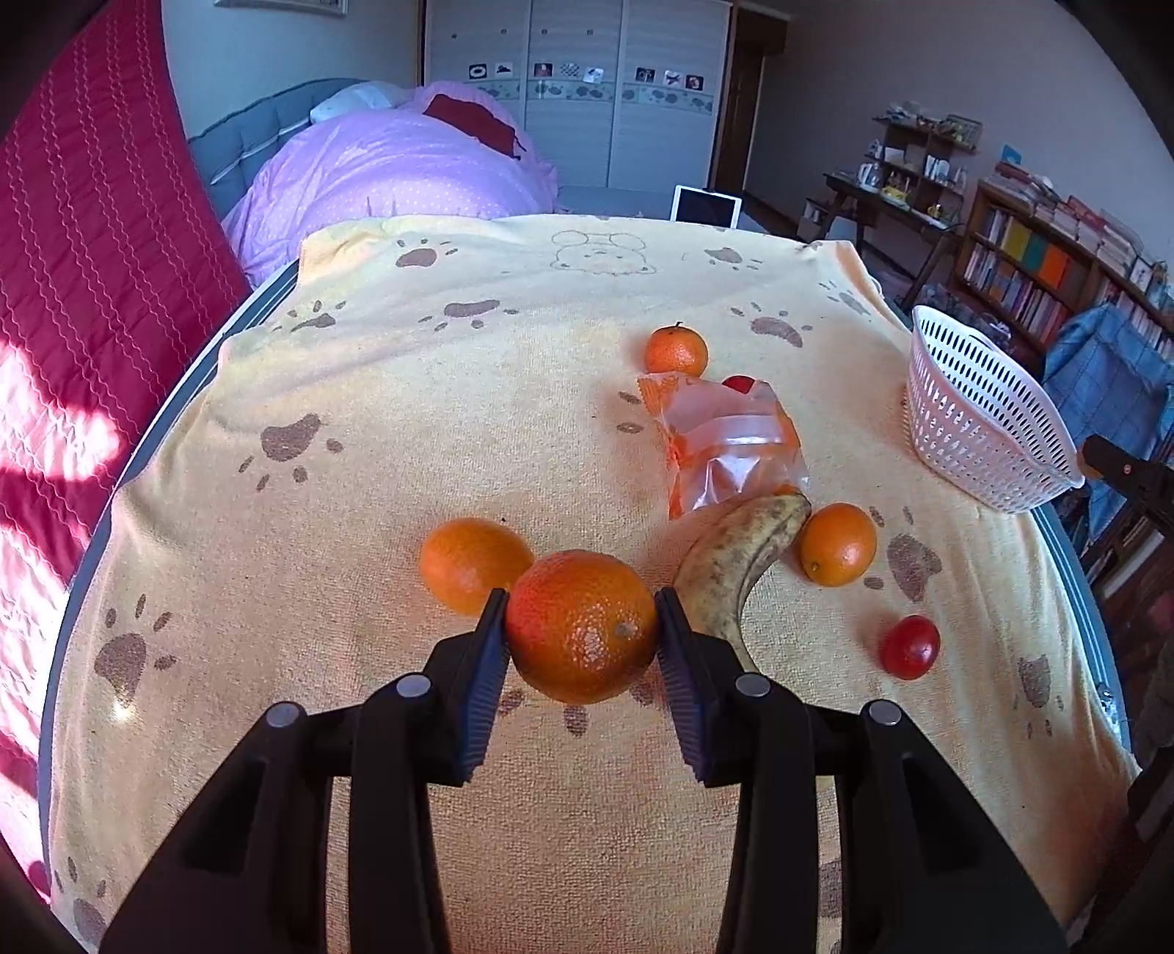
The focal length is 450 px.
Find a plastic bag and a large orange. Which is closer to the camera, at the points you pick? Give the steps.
Plastic bag: pixel (731, 445), depth ≈ 19.0 cm
Large orange: pixel (580, 614), depth ≈ 9.6 cm
Compare the depths: 9.6 < 19.0
Answer: large orange
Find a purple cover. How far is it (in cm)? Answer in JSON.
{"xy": [365, 164], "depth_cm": 82.3}
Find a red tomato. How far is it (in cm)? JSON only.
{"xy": [910, 647], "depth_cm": 15.0}
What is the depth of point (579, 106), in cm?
261.5
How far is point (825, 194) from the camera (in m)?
2.80
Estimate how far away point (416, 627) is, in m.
0.17
